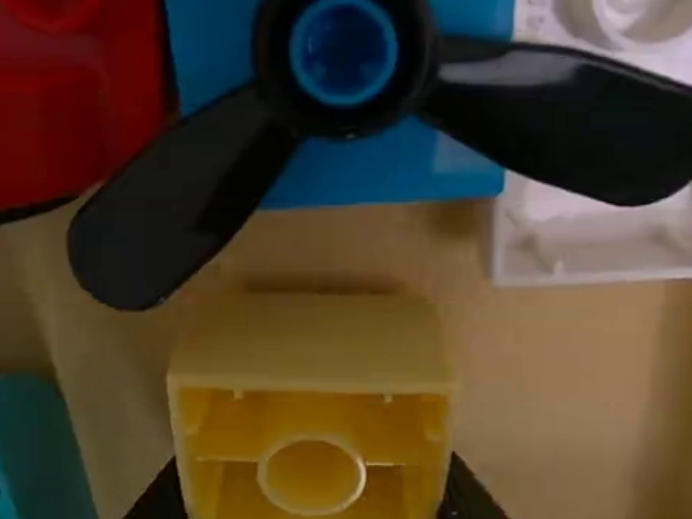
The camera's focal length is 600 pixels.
- Estimate how far from the lens point column 208, row 274 is.
A) 0.177 m
B) 0.123 m
C) 0.086 m
- C) 0.086 m
- I want to know how far point column 392, row 259 is from the camera.
A) 0.052 m
B) 0.085 m
- B) 0.085 m
- Find the depth of point column 42, row 48.
A) 0.033 m
B) 0.053 m
- B) 0.053 m
- I want to know how far point column 586, row 370 is from the camera.
A) 0.153 m
B) 0.092 m
- B) 0.092 m
